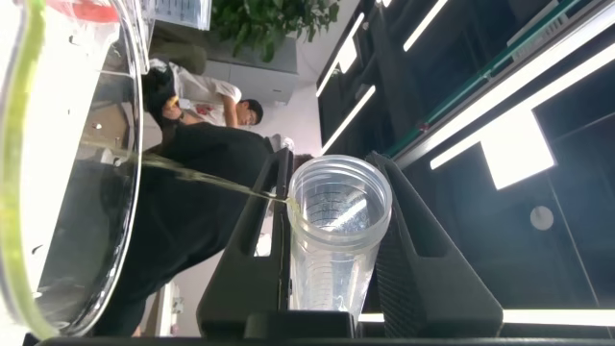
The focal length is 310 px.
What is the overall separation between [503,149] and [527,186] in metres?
0.491

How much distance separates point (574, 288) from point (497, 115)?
177.8cm

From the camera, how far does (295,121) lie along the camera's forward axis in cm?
393.5

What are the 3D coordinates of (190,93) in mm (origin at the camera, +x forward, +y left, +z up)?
(2221, 817, 590)

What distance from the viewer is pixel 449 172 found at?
407.9 cm

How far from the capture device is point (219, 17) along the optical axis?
8.547 ft

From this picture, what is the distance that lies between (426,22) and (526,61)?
1916 millimetres

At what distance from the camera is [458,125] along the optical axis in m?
3.401

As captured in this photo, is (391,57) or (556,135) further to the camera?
(391,57)

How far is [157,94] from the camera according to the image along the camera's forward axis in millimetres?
1824

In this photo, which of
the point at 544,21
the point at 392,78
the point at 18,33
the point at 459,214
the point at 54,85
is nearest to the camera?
the point at 18,33

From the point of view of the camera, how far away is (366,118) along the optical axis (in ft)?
18.052

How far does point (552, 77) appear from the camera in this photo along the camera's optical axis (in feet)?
8.671

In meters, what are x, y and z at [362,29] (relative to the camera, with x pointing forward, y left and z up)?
(5.431, -1.008, 2.570)

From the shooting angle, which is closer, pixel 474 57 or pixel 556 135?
pixel 556 135

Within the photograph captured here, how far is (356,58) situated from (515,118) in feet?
11.034

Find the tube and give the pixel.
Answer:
(336,240)

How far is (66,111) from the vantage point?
26.2cm
